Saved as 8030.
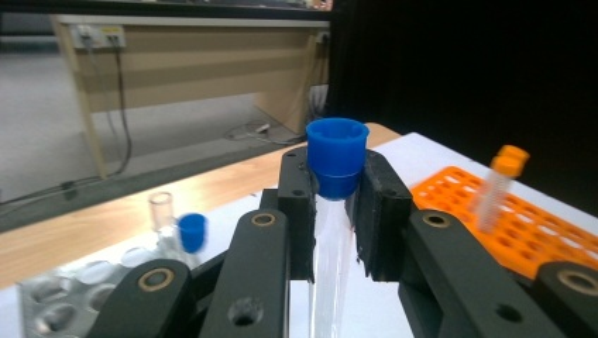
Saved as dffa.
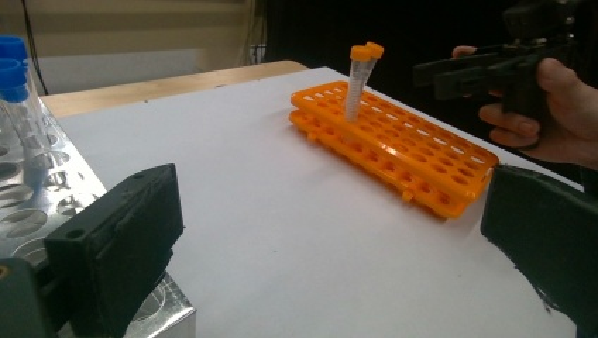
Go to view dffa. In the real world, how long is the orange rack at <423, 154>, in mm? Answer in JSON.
{"result_mm": 239}
